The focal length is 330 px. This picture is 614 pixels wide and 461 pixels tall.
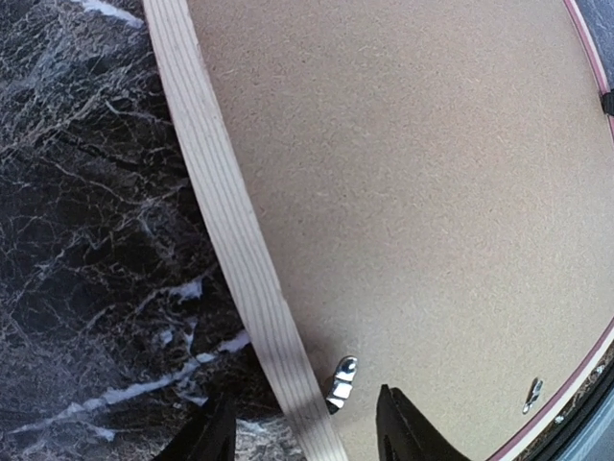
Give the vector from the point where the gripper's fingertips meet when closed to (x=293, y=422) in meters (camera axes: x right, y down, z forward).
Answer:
(-0.004, 0.010, 0.007)

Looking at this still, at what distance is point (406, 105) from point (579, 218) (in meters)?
0.152

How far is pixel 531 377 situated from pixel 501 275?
0.079 meters

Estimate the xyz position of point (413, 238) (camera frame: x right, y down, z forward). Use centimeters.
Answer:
(4.4, 0.3, 12.1)

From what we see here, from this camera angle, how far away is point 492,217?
0.133 m

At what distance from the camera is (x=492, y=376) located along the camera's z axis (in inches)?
5.38

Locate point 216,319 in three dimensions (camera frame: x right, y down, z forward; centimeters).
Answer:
(-2.9, 3.0, 11.0)

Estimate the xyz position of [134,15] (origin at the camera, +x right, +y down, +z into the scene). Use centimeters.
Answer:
(-6.3, -8.3, 9.7)

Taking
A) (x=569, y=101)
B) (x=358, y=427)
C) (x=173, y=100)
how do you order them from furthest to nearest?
(x=569, y=101), (x=358, y=427), (x=173, y=100)

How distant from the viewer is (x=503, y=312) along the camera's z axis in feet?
0.447

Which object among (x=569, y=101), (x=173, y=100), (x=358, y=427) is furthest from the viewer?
(x=569, y=101)

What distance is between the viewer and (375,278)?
117 millimetres

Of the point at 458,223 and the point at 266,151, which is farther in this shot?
the point at 458,223

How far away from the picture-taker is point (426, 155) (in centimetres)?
12.2

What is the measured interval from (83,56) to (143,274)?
0.279 ft

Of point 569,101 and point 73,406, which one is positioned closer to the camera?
point 73,406

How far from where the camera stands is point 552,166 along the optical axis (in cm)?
14.9

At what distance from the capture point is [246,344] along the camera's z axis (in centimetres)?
11.3

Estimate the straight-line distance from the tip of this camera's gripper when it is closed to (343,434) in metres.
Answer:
0.041

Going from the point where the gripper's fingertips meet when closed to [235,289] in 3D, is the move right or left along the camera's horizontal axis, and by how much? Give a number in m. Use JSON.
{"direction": "left", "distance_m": 0.021}

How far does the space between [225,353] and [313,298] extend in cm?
3.7

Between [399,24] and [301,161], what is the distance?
0.080m

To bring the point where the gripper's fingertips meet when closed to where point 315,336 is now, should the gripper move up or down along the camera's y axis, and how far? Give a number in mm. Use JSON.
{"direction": "up", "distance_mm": 17}

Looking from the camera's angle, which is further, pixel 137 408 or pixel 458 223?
pixel 458 223

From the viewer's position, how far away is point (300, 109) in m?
0.109

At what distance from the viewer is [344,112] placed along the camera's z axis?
11.3cm

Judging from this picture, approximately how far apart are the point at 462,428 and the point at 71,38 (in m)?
0.249
